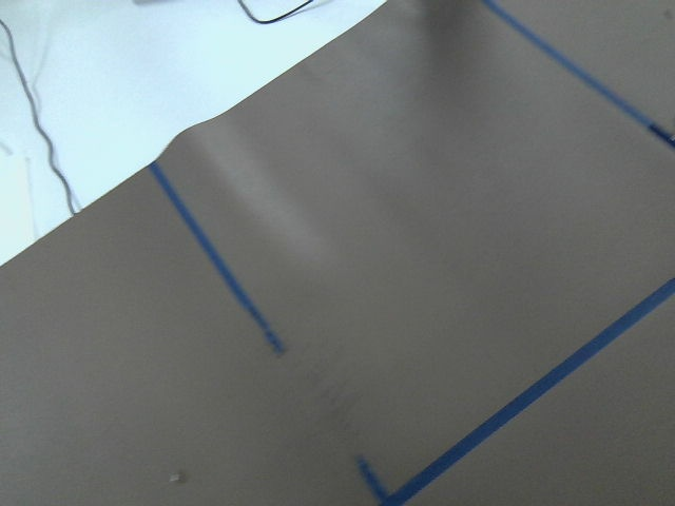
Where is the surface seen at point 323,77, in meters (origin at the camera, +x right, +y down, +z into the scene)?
(-0.015, -0.179, 0.493)

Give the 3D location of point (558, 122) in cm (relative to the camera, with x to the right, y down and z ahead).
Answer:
(19.2, -11.6, 42.8)

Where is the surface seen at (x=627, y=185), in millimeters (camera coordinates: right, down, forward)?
(239, -59, 404)

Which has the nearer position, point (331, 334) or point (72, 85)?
point (331, 334)

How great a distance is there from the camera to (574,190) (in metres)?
0.414

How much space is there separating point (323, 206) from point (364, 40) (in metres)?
0.174

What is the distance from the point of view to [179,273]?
0.489m

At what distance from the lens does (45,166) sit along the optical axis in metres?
0.682

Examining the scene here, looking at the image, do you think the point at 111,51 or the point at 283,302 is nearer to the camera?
the point at 283,302

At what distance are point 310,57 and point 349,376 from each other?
0.319 m

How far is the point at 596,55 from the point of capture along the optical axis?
0.431 m

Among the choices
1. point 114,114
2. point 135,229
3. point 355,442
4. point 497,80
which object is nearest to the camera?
point 355,442

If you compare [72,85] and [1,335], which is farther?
[72,85]

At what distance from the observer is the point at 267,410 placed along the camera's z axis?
0.442 m

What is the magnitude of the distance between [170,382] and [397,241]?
254mm

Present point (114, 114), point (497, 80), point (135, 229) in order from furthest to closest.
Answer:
1. point (114, 114)
2. point (135, 229)
3. point (497, 80)

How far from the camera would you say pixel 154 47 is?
685 millimetres

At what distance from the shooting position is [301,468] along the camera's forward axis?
425 millimetres

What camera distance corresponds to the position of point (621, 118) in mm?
415

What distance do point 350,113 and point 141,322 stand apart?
0.959 ft

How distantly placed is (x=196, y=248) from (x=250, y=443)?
7.61 inches

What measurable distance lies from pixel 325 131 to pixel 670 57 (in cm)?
30.7

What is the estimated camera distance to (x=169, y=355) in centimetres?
47.5
